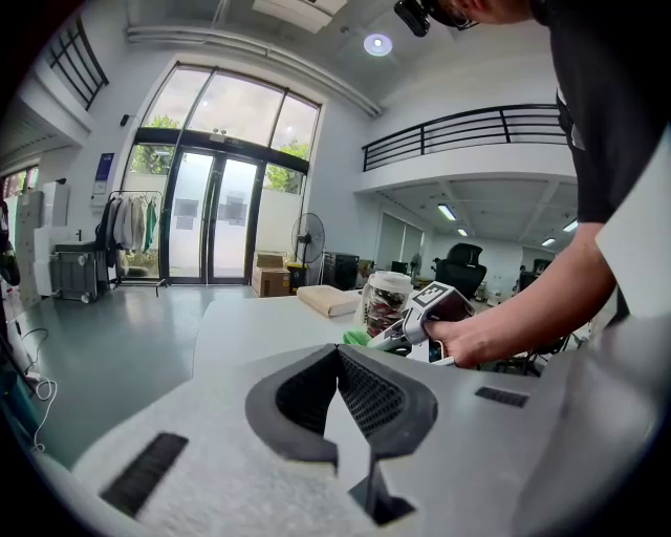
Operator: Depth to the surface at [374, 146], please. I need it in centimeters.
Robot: 335
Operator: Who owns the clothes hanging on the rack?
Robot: Can't tell from the photo.
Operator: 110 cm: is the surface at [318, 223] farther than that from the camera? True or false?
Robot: True.
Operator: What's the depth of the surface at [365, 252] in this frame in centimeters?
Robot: 426
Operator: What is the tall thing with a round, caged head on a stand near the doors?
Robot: It is a standing electric fan.
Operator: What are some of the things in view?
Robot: Glass doors, clothes rack, standing fan, cardboard box, jar, office chair, railings, a person's arm
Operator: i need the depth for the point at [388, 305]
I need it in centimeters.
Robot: 28
